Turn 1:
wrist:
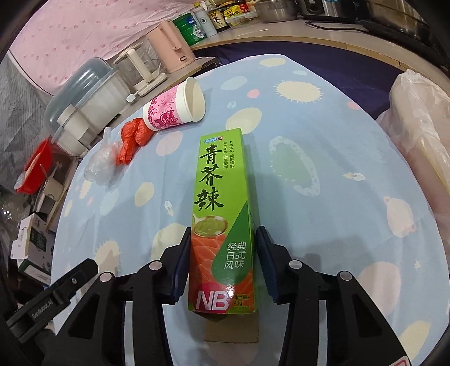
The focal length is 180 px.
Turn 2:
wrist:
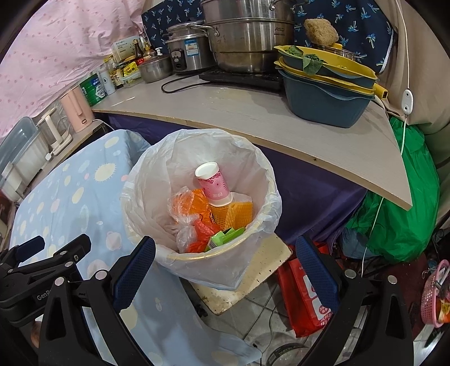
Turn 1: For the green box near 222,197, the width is 3.9 cm.
